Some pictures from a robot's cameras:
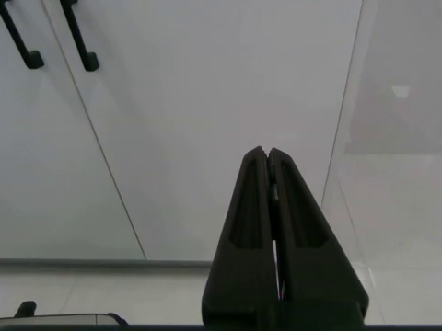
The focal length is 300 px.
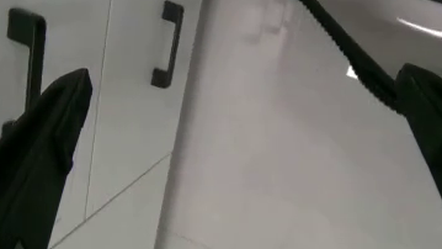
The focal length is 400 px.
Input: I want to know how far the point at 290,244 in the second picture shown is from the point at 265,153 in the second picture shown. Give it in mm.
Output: 170 millimeters
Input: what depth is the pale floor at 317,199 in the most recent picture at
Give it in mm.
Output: 674 millimeters
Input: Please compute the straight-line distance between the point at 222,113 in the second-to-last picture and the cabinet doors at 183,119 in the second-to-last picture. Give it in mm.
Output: 59 millimeters
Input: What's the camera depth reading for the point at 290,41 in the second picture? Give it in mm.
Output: 617 millimeters
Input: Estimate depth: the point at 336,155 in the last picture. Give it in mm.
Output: 644 millimeters
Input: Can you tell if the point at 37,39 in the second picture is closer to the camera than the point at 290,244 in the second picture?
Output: Yes
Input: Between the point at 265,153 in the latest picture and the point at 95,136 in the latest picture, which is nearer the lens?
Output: The point at 95,136 in the latest picture
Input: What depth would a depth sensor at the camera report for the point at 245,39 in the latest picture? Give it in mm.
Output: 633 millimeters
